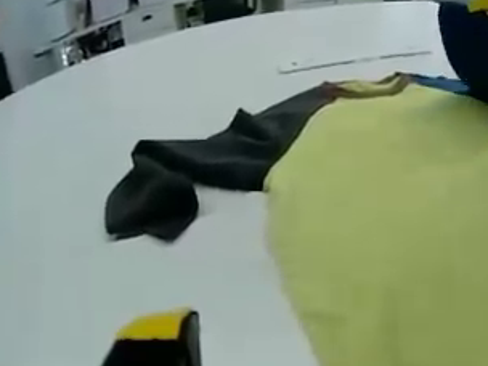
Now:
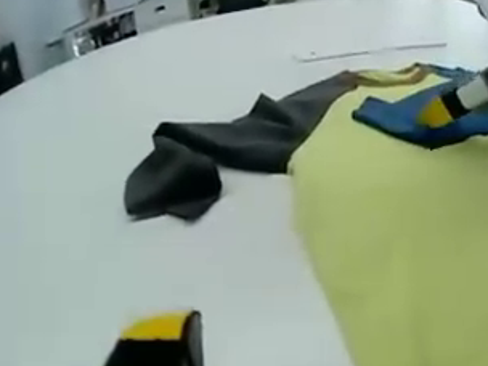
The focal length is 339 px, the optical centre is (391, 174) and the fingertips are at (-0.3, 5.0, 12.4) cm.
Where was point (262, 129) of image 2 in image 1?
[239, 145]
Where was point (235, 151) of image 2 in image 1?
[212, 169]
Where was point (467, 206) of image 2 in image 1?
[448, 221]
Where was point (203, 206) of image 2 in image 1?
[180, 226]
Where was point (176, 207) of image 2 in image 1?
[154, 226]
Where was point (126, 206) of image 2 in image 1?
[106, 225]
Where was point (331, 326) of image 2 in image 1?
[304, 348]
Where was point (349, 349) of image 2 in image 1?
out of view
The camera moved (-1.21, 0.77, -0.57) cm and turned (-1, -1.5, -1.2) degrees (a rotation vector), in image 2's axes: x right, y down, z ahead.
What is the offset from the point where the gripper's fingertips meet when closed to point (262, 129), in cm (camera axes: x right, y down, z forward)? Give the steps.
Match in image 1: (239, 145)
Lens distortion: too large to triangulate
Depth by eye ≈ 32.5 cm
Right of the camera ≈ -13.1 cm
Down from the camera ≈ -4.6 cm
From the fingertips = (right, down, depth) - fingertips = (-13.1, -4.6, 32.5) - (-0.3, 5.0, 12.4) = (-12.8, -9.6, 20.1) cm
Between the fingers? no
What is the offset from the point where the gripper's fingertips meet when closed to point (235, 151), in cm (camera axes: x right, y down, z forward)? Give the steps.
Match in image 1: (212, 169)
Lens distortion: too large to triangulate
Depth by eye ≈ 29.1 cm
Right of the camera ≈ -14.5 cm
Down from the camera ≈ -2.1 cm
From the fingertips = (right, down, depth) - fingertips = (-14.5, -2.1, 29.1) - (-0.3, 5.0, 12.4) = (-14.2, -7.1, 16.7) cm
Between the fingers? no
